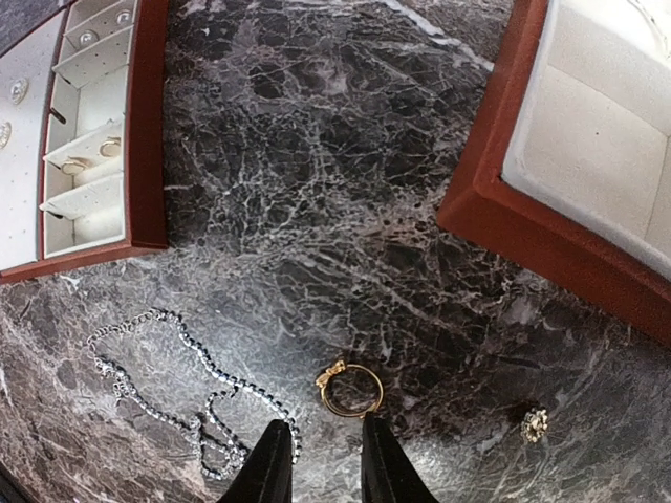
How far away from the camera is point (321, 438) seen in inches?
4.90

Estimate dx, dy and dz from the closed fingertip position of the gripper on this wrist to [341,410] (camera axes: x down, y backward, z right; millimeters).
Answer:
(6, -30, 5)

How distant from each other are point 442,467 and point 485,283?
0.07m

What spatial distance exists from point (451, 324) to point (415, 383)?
2.5cm

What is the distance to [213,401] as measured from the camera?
132mm

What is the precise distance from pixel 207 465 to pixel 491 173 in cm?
15.3

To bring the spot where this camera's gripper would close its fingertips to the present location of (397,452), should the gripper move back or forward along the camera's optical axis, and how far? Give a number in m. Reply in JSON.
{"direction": "back", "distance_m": 0.021}

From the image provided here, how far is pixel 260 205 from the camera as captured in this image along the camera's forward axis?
5.21 inches

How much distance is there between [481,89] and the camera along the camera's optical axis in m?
0.12

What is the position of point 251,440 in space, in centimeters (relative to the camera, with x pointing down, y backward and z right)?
(7.6, -12.9, -3.0)

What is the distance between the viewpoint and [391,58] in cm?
12.7

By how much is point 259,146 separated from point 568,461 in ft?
0.59

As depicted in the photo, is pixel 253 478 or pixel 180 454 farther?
pixel 180 454

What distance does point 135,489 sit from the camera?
0.14 metres

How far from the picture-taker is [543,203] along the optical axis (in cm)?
6.2

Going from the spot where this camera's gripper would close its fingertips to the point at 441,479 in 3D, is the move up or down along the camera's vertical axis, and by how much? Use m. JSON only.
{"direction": "down", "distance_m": 0.036}

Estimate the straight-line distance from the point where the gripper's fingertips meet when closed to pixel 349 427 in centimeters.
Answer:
3.3

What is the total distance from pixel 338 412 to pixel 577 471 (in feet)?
0.35

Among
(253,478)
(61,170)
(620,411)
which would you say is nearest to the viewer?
(253,478)

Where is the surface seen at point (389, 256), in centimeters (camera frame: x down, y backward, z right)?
(0.1, -12.4, 2.2)

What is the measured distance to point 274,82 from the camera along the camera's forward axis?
134 millimetres

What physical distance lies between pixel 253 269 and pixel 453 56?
11.6cm

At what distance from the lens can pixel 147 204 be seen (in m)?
0.13

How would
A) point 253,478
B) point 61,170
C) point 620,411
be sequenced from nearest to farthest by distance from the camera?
point 253,478
point 620,411
point 61,170

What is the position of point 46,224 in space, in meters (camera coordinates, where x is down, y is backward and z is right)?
(-0.012, -0.127, -0.125)

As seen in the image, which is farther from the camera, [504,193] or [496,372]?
[496,372]
